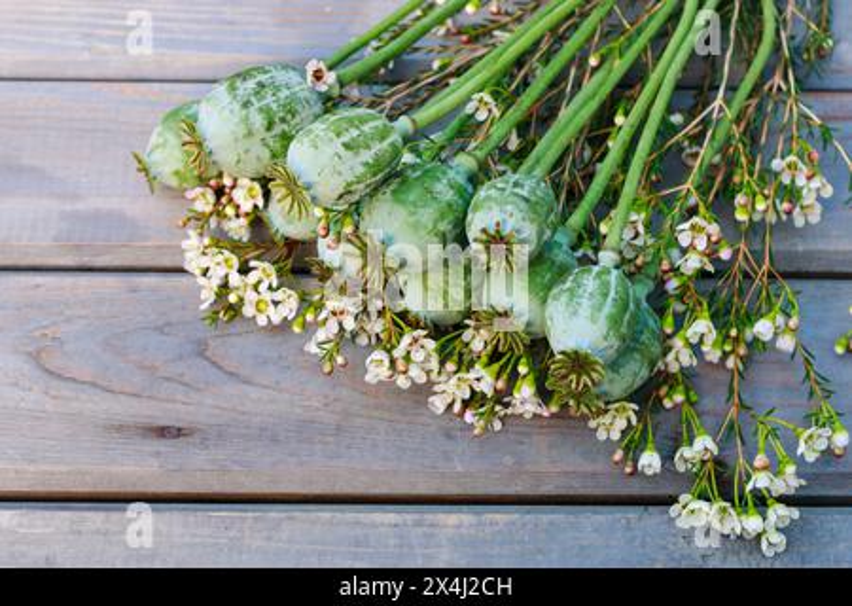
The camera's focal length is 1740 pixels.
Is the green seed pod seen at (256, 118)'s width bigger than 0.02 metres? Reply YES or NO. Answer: YES
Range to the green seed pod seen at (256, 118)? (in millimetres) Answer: 628 millimetres
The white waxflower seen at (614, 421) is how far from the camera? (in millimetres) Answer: 628 millimetres
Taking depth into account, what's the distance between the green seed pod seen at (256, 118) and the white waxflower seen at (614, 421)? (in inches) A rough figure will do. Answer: 7 inches
